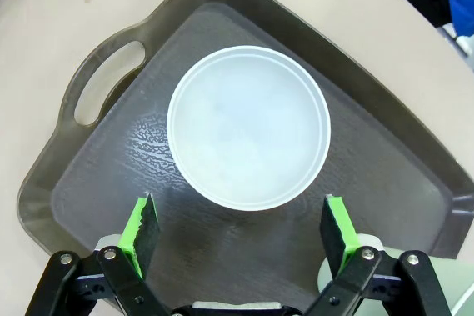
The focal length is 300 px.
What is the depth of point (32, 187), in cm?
20.6
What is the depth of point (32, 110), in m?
0.235
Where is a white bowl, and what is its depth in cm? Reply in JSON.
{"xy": [248, 128], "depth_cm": 24.6}
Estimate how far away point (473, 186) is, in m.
0.256
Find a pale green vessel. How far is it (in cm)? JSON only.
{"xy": [469, 286], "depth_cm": 9.8}
